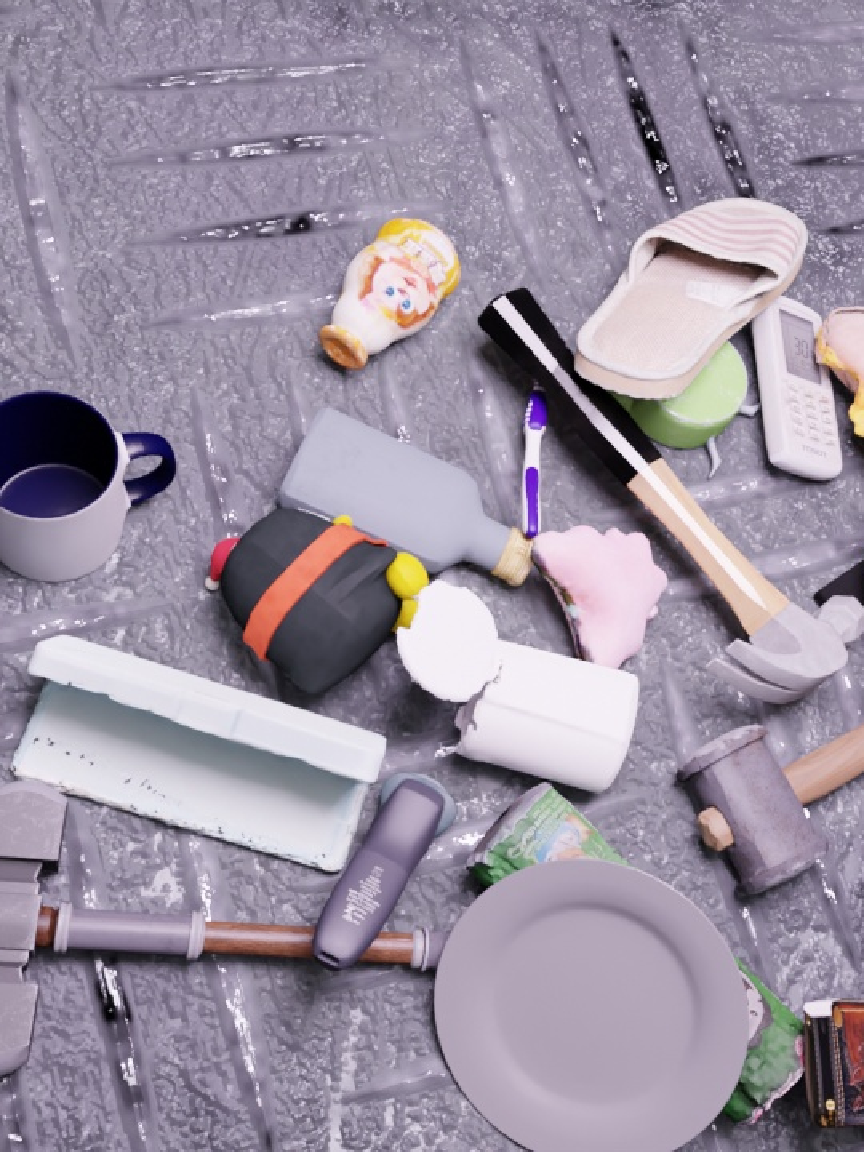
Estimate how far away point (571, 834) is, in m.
0.82
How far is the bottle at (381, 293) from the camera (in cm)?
97.1
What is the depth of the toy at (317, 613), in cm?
86.9
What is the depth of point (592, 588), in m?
0.92
